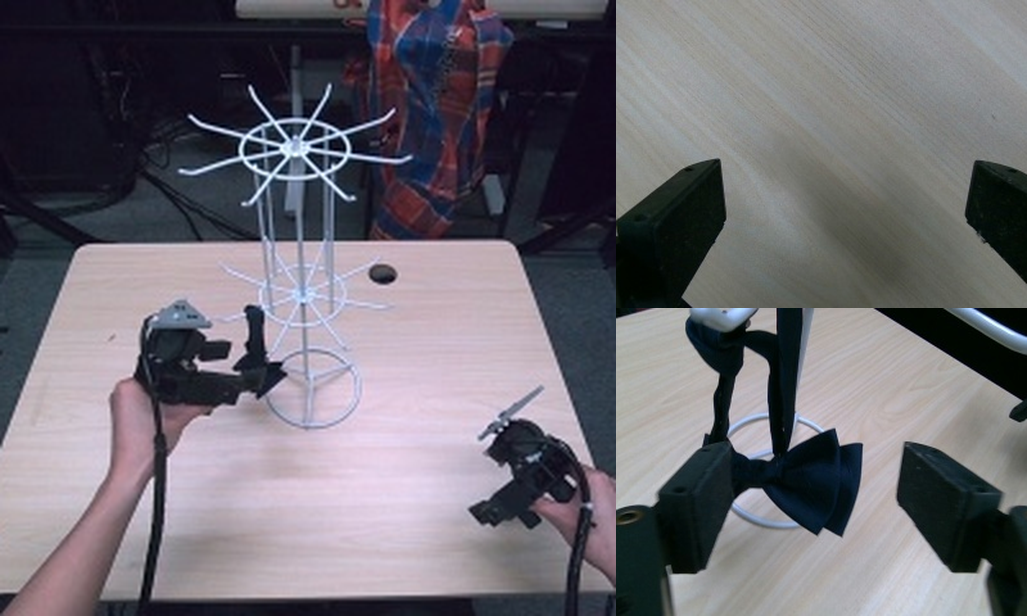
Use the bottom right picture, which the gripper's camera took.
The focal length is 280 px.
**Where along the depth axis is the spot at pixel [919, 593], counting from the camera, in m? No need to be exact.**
0.25 m

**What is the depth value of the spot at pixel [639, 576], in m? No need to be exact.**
0.05 m

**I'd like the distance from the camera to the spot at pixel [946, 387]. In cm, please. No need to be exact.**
44 cm

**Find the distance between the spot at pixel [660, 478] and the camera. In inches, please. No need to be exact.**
10 in

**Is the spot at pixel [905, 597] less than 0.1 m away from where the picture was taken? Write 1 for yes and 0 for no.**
0

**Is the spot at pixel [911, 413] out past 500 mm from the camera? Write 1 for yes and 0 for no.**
0

